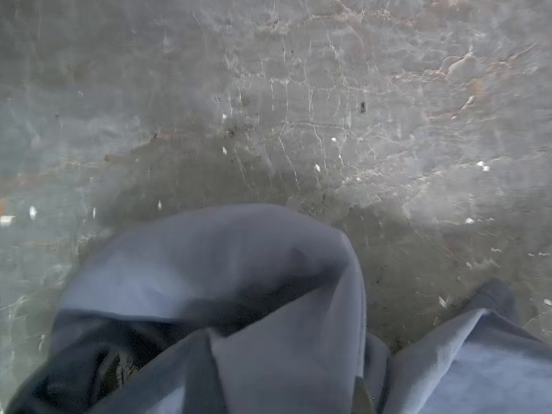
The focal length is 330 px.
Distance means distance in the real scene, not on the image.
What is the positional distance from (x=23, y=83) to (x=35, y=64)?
0.048ft

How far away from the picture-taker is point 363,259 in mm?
272

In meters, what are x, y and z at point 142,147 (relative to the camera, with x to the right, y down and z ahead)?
(-0.092, -0.039, 0.263)

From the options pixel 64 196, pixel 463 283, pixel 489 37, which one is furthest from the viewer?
pixel 489 37

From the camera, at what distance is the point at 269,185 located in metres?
0.27

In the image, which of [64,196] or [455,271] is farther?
[455,271]

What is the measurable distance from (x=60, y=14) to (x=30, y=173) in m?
0.10

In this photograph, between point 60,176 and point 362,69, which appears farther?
point 362,69

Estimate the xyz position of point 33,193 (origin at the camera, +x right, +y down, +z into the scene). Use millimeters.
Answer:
(-154, -7, 253)

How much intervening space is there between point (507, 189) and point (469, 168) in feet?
0.16

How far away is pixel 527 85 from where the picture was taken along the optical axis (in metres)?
0.31

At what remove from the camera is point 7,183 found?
0.25 metres

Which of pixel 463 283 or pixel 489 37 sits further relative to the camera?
pixel 489 37

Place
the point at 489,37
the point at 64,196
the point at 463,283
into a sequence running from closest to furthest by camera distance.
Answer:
the point at 64,196, the point at 463,283, the point at 489,37

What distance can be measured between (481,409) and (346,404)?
159 millimetres

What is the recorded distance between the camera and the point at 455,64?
0.30 m

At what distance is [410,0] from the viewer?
30.1cm

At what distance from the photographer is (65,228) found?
0.25 meters

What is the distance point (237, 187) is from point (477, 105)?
0.24 m

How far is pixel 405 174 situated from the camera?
28.4cm

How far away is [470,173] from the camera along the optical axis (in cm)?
29.1

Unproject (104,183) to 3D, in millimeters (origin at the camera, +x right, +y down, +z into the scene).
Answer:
(-114, -14, 258)

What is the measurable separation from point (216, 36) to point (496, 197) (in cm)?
28.7
